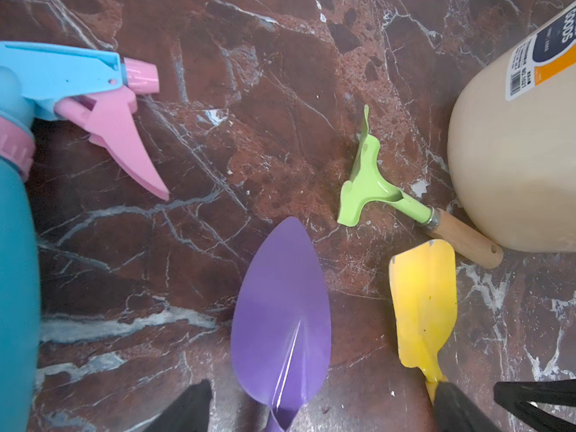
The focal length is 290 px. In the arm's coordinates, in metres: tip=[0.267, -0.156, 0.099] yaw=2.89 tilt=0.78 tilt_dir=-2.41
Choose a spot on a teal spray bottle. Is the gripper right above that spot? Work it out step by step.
Teal spray bottle: at (11, 82)
Where the gripper would land: (262, 357)
Gap right in the picture ≈ -0.107 m
Gap up in the picture ≈ 0.113 m
Picture right, in the arm's axes = (cos(yaw), sin(yaw)) = (cos(2.89), sin(2.89)) = (-0.969, 0.249)
Picture up, in the arm's axes = (-sin(yaw), cos(yaw)) = (-0.249, -0.969)
Move = gap right * picture right + gap up * picture up = -0.107 * (-0.969, 0.249) + 0.113 * (-0.249, -0.969) = (0.076, -0.136) m
Target = tip + move = (0.267, -0.156) + (0.076, -0.136) = (0.343, -0.292) m
Length of the move = sqrt(0.076^2 + (-0.136)^2) = 0.156 m
Lined up (within 0.02 m)? 0.156 >= 0.02, so no
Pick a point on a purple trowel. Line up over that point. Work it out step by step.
Purple trowel: at (280, 338)
Where the gripper would land: (262, 357)
Gap right in the picture ≈ 0.009 m
Gap up in the picture ≈ 0.008 m
Picture right, in the arm's axes = (cos(yaw), sin(yaw)) = (cos(2.89), sin(2.89)) = (-0.969, 0.249)
Picture up, in the arm's axes = (-sin(yaw), cos(yaw)) = (-0.249, -0.969)
Move = gap right * picture right + gap up * picture up = 0.009 * (-0.969, 0.249) + 0.008 * (-0.249, -0.969) = (-0.011, -0.006) m
Target = tip + move = (0.267, -0.156) + (-0.011, -0.006) = (0.256, -0.162) m
Length of the move = sqrt((-0.011)^2 + (-0.006)^2) = 0.013 m
Lined up already (within 0.02 m)? 0.013 < 0.02, so yes
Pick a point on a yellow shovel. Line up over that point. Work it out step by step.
Yellow shovel: at (422, 270)
Where the gripper would land: (262, 357)
Gap right in the picture ≈ 0.128 m
Gap up in the picture ≈ 0.043 m
Picture right, in the arm's axes = (cos(yaw), sin(yaw)) = (cos(2.89), sin(2.89)) = (-0.969, 0.249)
Picture up, in the arm's axes = (-sin(yaw), cos(yaw)) = (-0.249, -0.969)
Move = gap right * picture right + gap up * picture up = 0.128 * (-0.969, 0.249) + 0.043 * (-0.249, -0.969) = (-0.135, -0.010) m
Target = tip + move = (0.267, -0.156) + (-0.135, -0.010) = (0.132, -0.166) m
Length of the move = sqrt((-0.135)^2 + (-0.010)^2) = 0.135 m
Lined up already (within 0.02 m)? 0.135 >= 0.02, so no
